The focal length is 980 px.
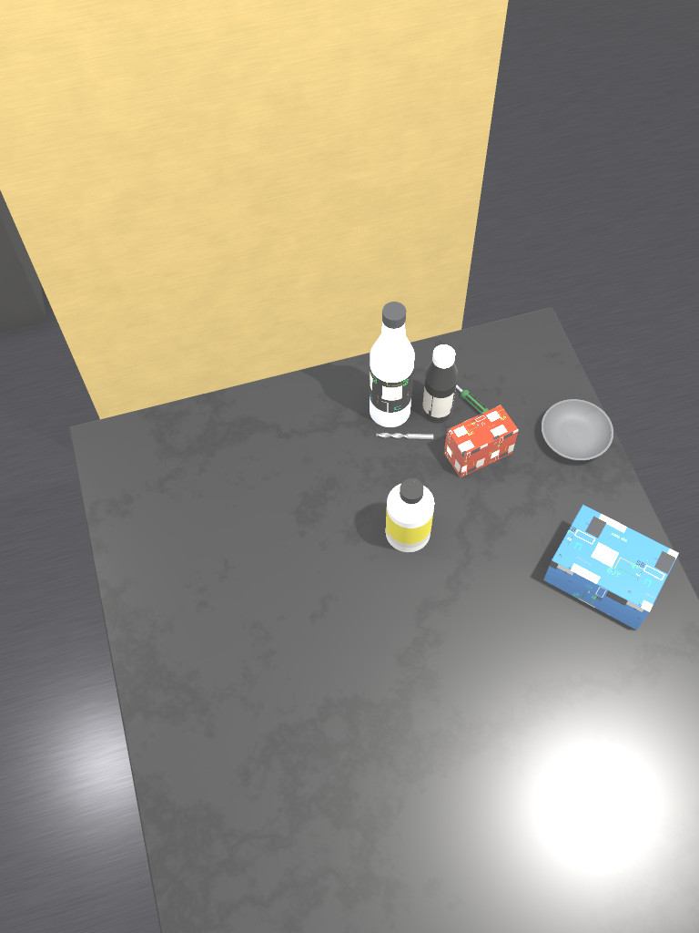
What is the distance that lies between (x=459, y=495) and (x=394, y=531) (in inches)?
5.20

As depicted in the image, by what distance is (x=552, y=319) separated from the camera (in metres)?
1.522

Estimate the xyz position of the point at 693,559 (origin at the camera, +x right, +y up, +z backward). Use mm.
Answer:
(744, -202, -2127)

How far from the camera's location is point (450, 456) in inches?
54.46

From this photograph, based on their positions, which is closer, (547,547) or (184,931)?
(184,931)

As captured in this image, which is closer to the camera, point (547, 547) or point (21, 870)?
point (547, 547)

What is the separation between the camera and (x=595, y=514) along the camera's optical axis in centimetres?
128.3

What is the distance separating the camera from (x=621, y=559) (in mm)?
1251

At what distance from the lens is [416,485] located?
124.0cm

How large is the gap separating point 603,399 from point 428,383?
1089mm

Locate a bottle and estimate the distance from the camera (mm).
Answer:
(440,384), 1347 mm

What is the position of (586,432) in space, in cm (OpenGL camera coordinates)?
(34.1, 4.9, -141.7)

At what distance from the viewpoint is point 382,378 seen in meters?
1.326

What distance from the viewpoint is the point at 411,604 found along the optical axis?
129.5cm

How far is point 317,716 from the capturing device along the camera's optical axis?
1224 millimetres

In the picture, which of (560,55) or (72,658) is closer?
(72,658)

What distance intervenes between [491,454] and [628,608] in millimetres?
281

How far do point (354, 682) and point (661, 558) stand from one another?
0.420 metres
